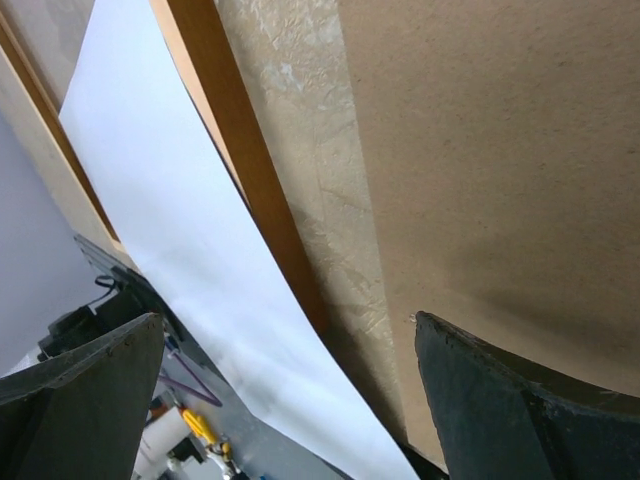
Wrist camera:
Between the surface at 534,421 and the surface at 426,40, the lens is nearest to the surface at 534,421.
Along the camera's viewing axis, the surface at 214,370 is 53.8 cm out.
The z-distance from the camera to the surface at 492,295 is 15.3 cm.
